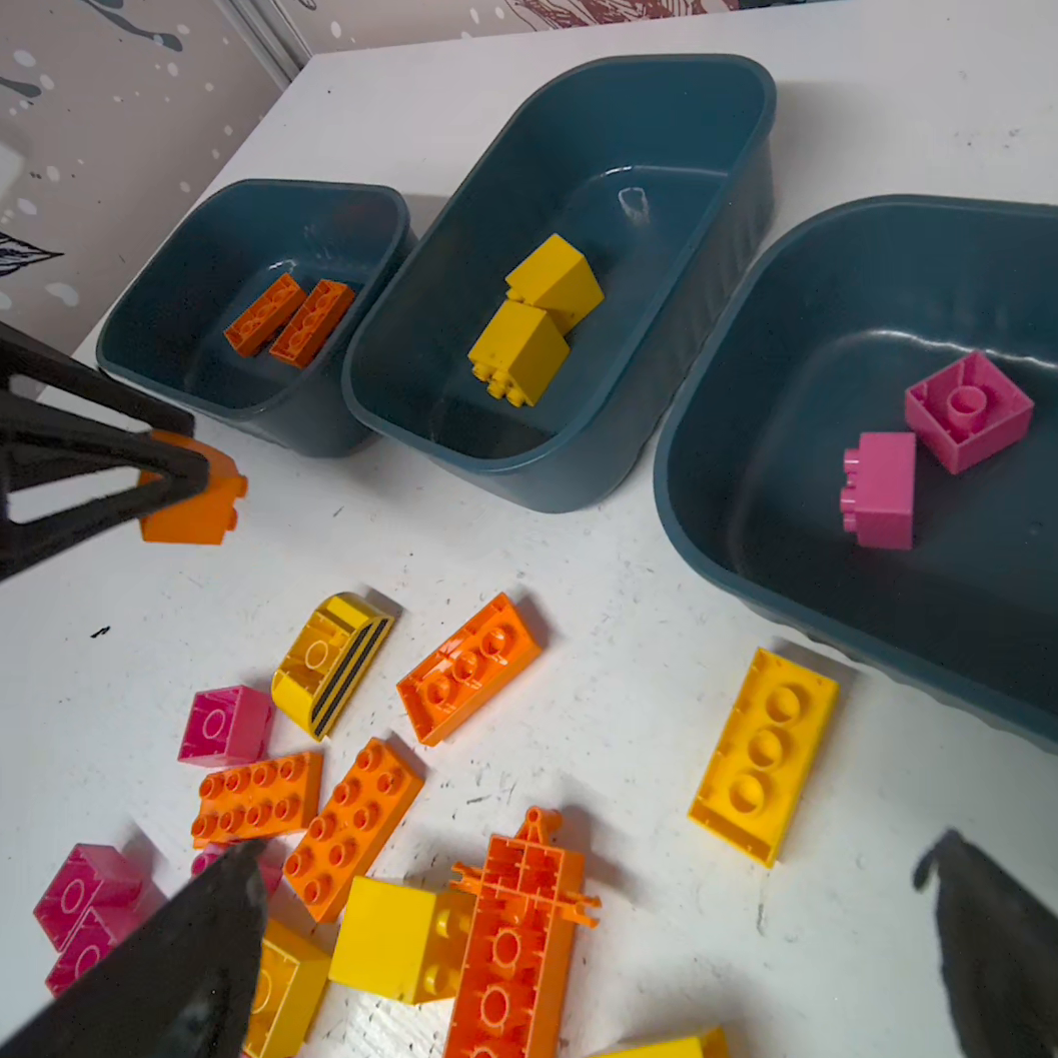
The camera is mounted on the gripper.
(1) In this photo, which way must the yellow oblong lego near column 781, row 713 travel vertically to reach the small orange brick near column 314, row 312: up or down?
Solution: Up
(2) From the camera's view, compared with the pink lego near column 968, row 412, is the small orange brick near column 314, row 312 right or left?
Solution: Left
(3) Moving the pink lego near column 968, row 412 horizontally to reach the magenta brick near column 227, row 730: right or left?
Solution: Left
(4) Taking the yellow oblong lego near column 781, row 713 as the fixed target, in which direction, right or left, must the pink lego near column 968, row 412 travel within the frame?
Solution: Left
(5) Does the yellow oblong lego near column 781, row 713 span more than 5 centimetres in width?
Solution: No
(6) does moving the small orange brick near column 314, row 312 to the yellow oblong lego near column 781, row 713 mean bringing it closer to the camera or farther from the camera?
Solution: Closer
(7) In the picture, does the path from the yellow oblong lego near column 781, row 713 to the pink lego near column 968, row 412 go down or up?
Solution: Up
